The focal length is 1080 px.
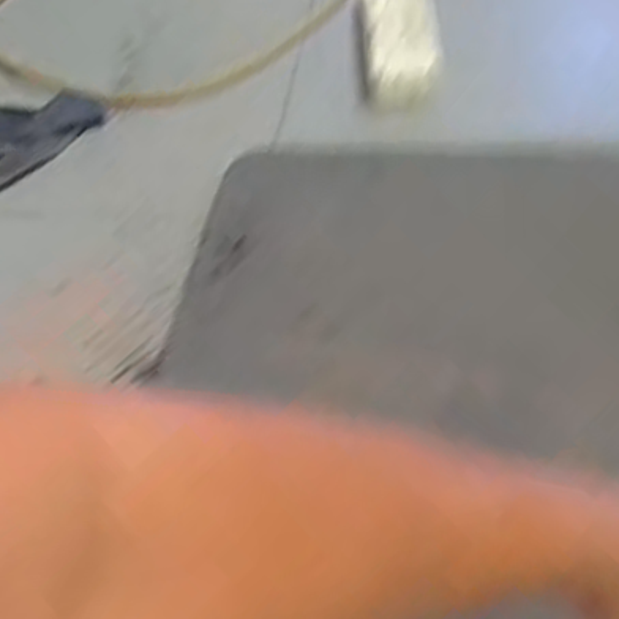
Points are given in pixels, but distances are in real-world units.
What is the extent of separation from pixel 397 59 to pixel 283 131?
160mm

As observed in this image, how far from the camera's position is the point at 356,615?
0.341m

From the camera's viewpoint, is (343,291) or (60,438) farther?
(343,291)

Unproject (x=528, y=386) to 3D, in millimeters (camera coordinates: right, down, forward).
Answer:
(186, 65, 906)

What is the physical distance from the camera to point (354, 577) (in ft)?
1.083

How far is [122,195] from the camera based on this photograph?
1.163m

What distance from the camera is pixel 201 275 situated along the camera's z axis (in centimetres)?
102.1

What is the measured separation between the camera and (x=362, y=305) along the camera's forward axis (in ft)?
3.224

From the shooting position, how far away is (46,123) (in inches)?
48.07

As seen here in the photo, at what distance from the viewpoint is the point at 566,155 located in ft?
3.452

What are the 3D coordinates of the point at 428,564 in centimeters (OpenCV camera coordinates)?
(3.9, 8.2, 34.7)

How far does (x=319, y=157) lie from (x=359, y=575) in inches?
33.14

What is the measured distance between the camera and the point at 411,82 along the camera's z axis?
1.208m

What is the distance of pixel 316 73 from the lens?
1.248 metres

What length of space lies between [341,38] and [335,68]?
2.97 inches

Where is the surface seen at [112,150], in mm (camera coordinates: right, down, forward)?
(-216, -175, 1212)

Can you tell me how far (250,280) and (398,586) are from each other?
0.681 m

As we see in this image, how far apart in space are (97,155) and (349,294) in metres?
0.382

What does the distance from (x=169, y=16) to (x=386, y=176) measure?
18.80 inches
